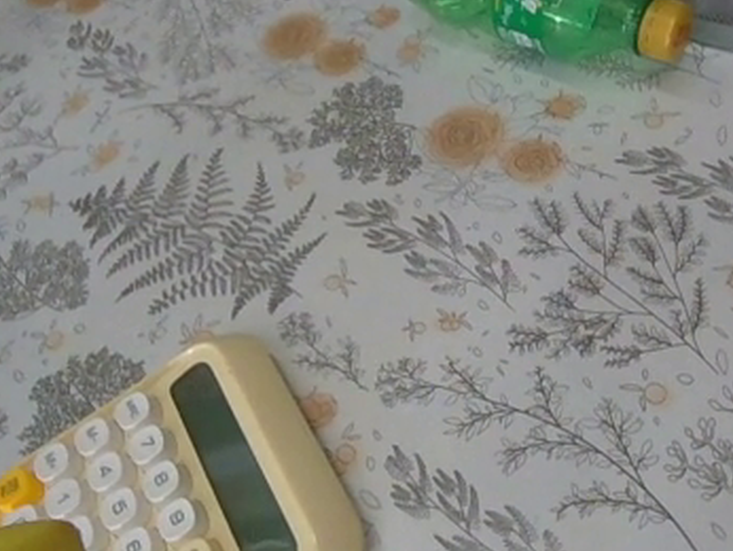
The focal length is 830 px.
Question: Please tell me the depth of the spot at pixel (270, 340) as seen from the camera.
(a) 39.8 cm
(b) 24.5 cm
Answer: (a)

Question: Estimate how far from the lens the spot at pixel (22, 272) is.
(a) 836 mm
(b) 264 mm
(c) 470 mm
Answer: (c)

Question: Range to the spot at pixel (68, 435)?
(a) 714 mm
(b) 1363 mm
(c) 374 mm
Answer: (c)

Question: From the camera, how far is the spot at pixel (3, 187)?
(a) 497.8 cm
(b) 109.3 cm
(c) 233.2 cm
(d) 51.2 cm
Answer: (d)

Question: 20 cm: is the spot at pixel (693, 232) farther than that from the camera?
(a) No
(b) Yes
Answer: (b)

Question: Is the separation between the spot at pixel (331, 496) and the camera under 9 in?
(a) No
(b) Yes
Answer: (a)

